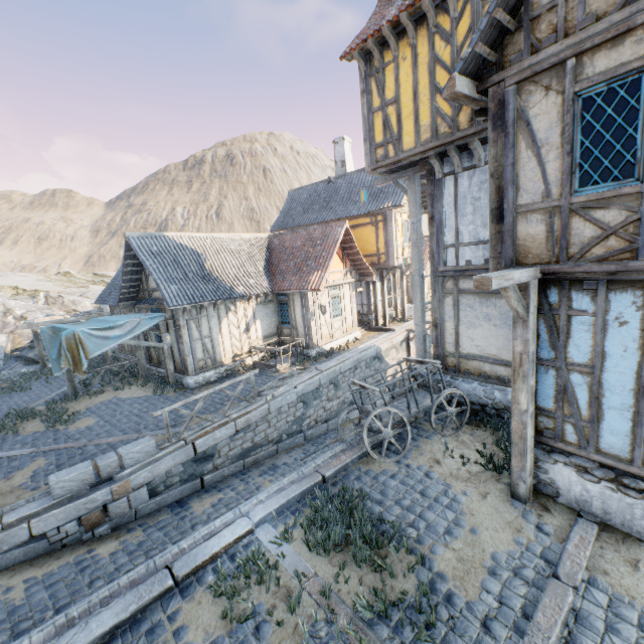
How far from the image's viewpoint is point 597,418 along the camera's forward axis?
502cm

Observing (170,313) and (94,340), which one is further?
(170,313)

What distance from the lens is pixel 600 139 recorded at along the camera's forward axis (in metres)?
4.27

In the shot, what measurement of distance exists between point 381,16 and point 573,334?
892 cm

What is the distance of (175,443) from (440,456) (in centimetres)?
673

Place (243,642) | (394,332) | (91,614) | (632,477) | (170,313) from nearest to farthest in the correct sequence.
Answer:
(243,642), (91,614), (632,477), (170,313), (394,332)

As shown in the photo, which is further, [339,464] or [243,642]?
[339,464]

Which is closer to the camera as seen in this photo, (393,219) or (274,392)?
(274,392)

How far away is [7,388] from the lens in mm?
14945

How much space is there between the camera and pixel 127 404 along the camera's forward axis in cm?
1212

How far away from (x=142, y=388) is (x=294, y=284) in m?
8.00

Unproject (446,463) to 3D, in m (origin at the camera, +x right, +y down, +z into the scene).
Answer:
(2.69, 3.06, 6.96)

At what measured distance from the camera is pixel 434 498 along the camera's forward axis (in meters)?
6.00

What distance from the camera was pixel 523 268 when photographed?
492cm

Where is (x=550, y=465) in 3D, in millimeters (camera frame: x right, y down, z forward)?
(4016, 2515, 5648)

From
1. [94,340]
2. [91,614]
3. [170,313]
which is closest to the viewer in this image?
[91,614]

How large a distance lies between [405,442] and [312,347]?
852 centimetres

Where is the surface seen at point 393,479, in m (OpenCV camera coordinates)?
(1.48, 3.24, 6.62)

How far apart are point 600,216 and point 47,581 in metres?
11.0

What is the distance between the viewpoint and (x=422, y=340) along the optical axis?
32.8ft

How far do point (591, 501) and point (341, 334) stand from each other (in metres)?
13.0

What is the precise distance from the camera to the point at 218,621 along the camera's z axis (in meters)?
4.25

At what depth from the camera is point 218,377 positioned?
46.2 feet
